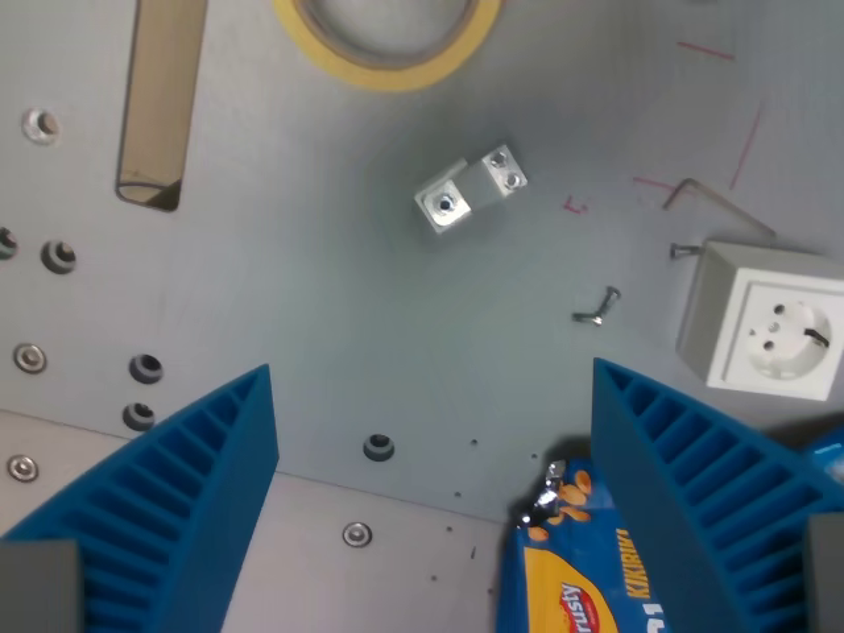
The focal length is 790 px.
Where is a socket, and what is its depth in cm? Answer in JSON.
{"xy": [762, 326], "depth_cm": 39.9}
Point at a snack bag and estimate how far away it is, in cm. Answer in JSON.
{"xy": [572, 572], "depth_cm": 45.6}
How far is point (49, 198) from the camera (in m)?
0.41
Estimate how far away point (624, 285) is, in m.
0.43
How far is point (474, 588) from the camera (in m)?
0.50
